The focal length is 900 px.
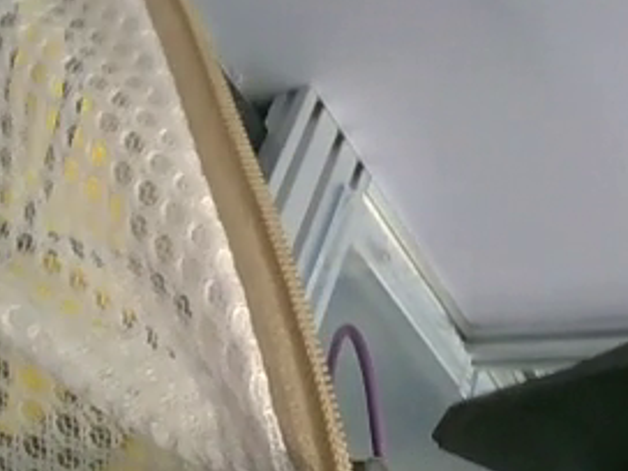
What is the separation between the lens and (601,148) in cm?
58.8

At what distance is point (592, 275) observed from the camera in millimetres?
691

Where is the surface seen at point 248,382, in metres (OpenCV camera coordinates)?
(-0.009, 0.020, 0.122)

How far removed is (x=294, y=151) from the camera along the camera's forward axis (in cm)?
60.5

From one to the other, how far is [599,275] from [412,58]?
23.8 cm

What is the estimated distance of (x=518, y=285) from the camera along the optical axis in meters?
0.728

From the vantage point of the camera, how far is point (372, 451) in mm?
635

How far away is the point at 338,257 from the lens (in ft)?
2.058

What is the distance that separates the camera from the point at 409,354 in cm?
69.9

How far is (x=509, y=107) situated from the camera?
1.922 ft

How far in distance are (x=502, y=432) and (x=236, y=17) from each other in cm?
41.1

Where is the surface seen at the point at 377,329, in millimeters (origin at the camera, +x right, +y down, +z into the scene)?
(47, 70, 664)

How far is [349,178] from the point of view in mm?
654

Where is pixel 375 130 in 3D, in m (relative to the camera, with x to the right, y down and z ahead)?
(0.043, -0.071, 0.639)
